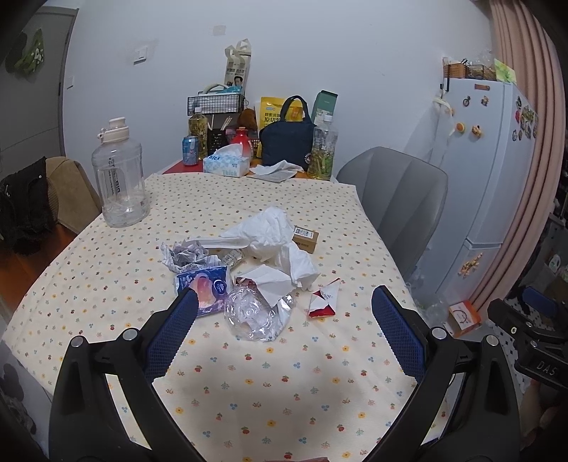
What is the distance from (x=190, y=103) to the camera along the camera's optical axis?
32.45 inches

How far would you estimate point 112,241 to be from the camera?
1.086 feet

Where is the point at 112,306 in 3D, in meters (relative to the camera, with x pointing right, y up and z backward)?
(-0.235, -0.108, -0.216)

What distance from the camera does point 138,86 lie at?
0.835 m

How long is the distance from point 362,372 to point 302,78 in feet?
3.770

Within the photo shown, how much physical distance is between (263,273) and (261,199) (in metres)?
0.336

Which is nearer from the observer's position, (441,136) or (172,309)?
(172,309)

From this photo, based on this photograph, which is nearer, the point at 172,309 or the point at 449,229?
the point at 172,309

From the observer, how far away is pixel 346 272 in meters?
0.344

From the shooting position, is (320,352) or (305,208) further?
(305,208)

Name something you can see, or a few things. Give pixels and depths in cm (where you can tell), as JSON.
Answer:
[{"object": "grey crumpled wrapper", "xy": [186, 252], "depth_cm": 25.8}, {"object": "navy bag", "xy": [287, 142], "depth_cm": 75.4}, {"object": "blue packet", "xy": [204, 285], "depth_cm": 24.4}, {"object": "big clear water jug", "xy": [118, 177]}, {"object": "clear crushed plastic wrapper", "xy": [253, 314]}, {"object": "small brown box", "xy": [305, 238], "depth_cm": 36.6}]

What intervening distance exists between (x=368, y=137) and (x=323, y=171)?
1.824 feet

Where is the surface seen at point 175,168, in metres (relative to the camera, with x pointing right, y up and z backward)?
(-0.417, 0.229, -0.748)

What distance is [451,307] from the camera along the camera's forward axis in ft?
3.330

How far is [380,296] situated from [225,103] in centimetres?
100.0

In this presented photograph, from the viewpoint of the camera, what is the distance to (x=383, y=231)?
77.7 cm

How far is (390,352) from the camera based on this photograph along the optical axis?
0.214 meters

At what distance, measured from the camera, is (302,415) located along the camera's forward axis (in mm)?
149
